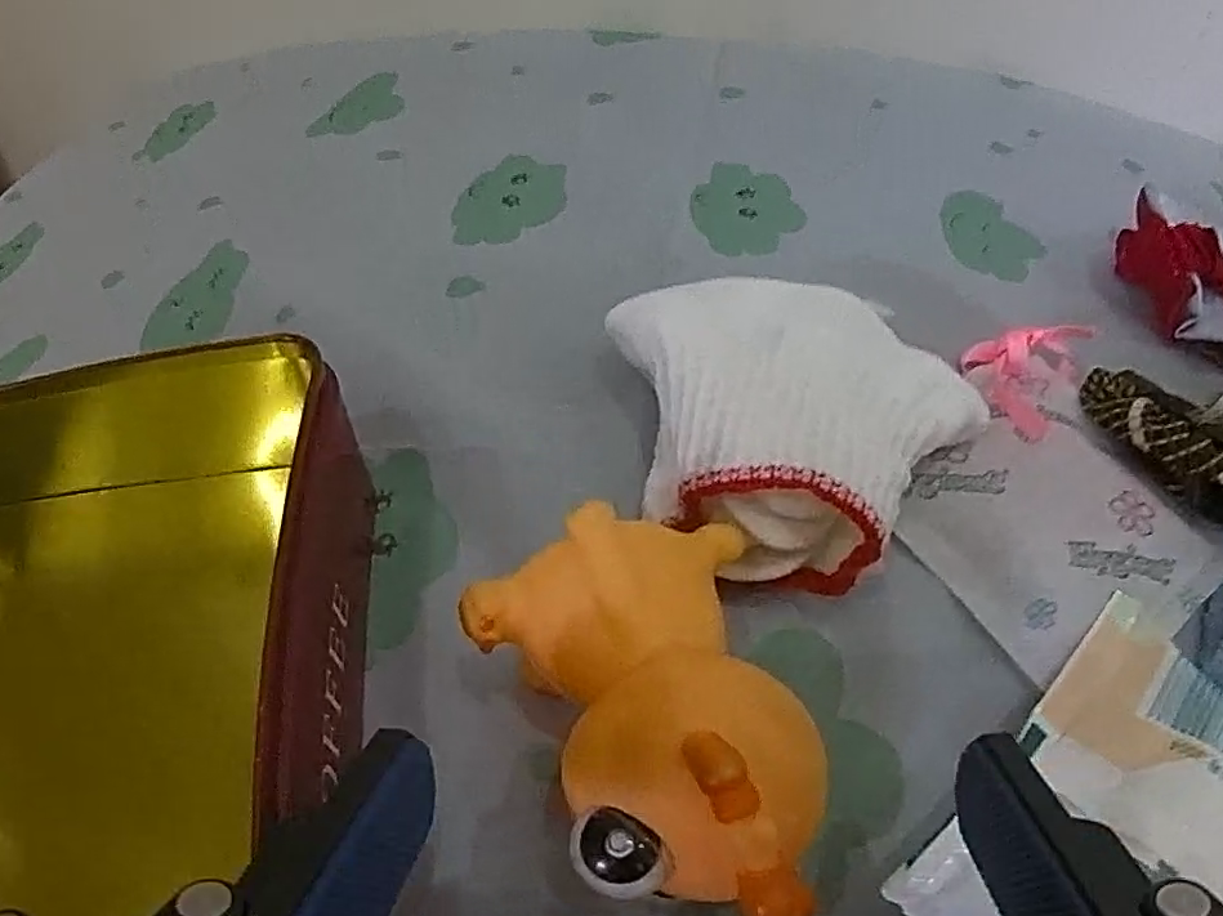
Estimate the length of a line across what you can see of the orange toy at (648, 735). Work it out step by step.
Actual span ≈ 4.0 cm
Opposite edges: (558, 778), (774, 676)
Span in the image = √((774 − 558)² + (778 − 676)²) = 239 px
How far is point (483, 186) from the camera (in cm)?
29.3
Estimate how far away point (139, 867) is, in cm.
14.1
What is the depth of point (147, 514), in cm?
19.3
